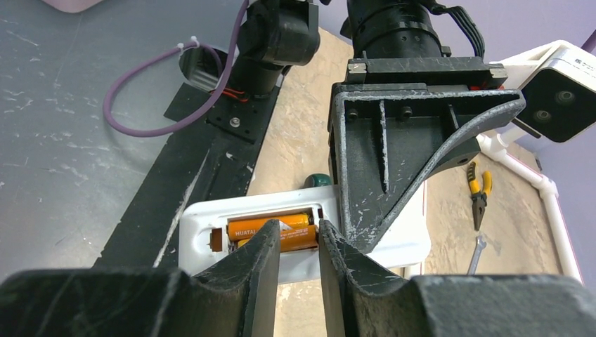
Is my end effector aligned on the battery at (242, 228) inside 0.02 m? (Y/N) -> N
